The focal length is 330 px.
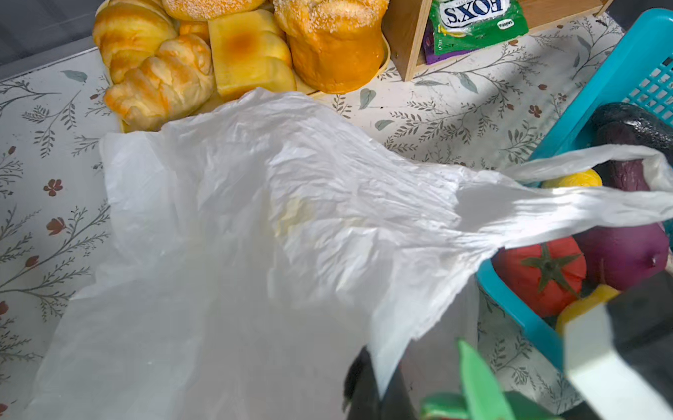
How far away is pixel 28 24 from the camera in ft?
1.372

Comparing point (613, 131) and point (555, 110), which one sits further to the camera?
point (555, 110)

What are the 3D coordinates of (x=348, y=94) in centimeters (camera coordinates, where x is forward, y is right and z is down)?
(39.4, 1.7, -13.0)

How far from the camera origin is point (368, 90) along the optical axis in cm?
39.5

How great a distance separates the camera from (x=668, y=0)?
1.323 ft

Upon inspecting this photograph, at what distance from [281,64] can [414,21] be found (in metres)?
0.143

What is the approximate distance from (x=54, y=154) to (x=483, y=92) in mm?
475

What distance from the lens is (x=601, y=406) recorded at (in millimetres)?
108

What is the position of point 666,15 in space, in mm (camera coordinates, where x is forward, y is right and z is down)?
(286, 331, -183)

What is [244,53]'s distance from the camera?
1.149 feet

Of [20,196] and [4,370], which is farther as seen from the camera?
[20,196]

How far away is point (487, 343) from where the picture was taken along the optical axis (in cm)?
30.6

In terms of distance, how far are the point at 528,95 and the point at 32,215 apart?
54.6 cm

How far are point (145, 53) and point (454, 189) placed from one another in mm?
364

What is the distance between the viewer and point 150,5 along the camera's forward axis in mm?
380

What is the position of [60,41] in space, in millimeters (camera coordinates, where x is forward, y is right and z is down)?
(447, -336, -197)

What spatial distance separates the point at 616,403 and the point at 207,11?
0.423 meters

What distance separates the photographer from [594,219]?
14.7cm

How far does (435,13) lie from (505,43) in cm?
13.4

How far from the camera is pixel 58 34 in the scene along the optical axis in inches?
17.29

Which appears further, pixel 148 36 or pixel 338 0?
pixel 148 36

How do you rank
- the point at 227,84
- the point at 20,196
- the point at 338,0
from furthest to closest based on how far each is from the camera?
1. the point at 20,196
2. the point at 227,84
3. the point at 338,0

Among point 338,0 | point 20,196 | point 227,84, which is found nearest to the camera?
point 338,0
